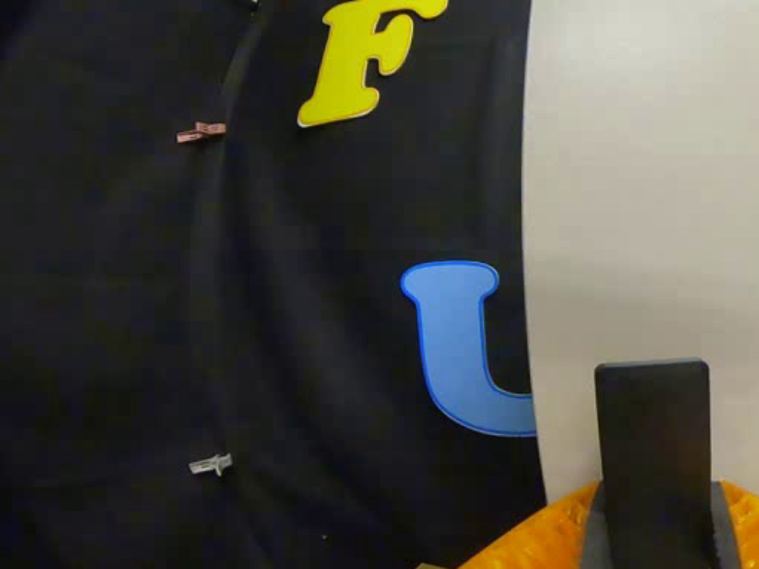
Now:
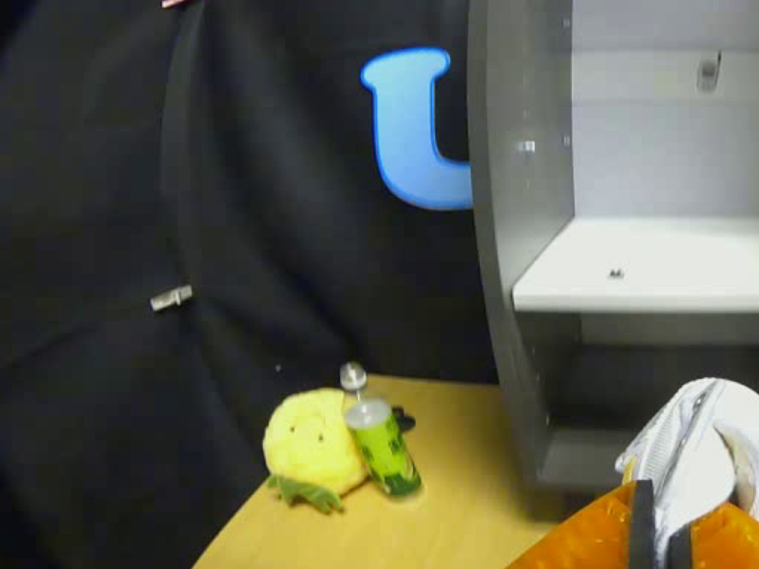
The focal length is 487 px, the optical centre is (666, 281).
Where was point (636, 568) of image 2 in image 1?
on the gripper
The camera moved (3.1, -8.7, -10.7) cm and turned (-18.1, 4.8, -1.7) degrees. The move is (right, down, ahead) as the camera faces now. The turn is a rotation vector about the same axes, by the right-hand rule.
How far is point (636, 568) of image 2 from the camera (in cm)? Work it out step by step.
Match in image 1: it moves with the camera, so can't triangulate
Depth by eye: about 9.1 cm
